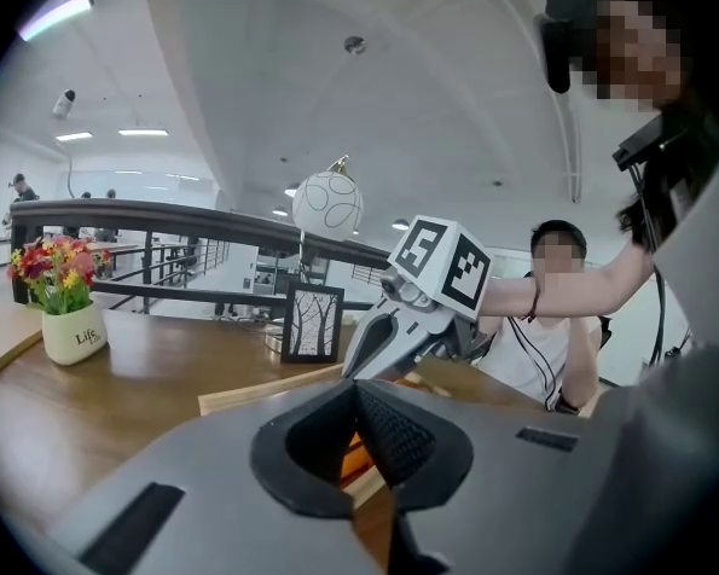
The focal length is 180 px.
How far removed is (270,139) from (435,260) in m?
4.21

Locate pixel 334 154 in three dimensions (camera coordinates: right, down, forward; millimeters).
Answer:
(-497, -2682, 3179)

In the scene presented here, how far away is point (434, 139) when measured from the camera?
8.021ft

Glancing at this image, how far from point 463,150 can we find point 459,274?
3727mm

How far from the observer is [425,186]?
12.030ft

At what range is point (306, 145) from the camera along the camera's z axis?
9.673 feet

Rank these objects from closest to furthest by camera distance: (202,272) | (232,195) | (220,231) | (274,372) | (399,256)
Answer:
1. (399,256)
2. (274,372)
3. (220,231)
4. (202,272)
5. (232,195)

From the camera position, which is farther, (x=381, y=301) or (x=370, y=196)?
(x=370, y=196)

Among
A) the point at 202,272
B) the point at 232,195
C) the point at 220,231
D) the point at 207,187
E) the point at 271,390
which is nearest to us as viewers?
the point at 271,390

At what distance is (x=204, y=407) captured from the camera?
105 millimetres

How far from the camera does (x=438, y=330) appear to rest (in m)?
0.14

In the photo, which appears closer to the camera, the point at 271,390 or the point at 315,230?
the point at 271,390

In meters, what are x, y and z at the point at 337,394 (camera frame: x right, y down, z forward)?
(-0.011, 0.057, 0.089)

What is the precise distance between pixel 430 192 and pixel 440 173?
0.66 m

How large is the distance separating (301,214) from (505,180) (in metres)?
4.30

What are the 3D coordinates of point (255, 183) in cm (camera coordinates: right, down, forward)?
(-276.5, -282.1, 412.0)

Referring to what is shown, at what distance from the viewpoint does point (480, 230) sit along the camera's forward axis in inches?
181.87

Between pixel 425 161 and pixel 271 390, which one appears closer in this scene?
pixel 271 390

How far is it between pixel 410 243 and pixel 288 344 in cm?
27.2

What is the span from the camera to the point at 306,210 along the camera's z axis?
27.8 cm

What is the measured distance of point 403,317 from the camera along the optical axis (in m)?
0.18

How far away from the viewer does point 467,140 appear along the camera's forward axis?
226.6 centimetres

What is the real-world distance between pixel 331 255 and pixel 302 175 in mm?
4393
